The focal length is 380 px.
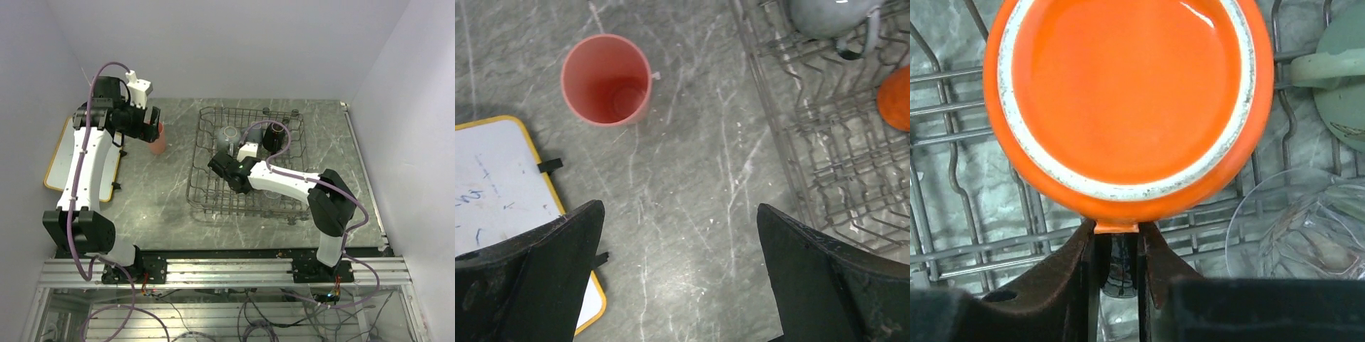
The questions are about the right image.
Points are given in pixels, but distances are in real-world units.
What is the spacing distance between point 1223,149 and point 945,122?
0.152 meters

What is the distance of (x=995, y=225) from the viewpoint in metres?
0.206

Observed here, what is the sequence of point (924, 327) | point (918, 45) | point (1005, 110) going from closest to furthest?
point (924, 327) < point (1005, 110) < point (918, 45)

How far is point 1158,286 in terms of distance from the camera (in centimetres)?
8.0

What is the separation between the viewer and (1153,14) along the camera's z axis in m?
0.109

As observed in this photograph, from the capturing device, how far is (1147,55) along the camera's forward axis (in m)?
0.110

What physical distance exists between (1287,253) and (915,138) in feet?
0.617

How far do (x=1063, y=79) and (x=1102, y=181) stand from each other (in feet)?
0.101

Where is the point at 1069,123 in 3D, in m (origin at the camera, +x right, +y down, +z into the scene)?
(-0.019, -0.013, 0.108)

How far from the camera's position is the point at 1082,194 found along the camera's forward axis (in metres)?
0.107

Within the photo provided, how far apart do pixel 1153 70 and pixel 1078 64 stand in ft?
0.070

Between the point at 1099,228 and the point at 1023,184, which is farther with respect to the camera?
the point at 1023,184

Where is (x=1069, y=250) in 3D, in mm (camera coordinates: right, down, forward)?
(-19, 22, 105)

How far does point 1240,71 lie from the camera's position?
0.109 meters

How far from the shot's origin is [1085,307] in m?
0.094

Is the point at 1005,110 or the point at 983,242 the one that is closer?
the point at 1005,110

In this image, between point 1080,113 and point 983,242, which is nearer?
point 1080,113

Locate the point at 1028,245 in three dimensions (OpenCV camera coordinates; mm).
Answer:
(-60, 41, 208)

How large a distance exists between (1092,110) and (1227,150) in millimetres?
40

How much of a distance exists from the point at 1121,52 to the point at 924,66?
134 mm

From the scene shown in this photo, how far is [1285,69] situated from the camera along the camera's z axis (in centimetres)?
20.8

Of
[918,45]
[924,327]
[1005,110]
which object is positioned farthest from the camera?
[918,45]

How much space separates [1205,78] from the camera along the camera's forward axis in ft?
0.364
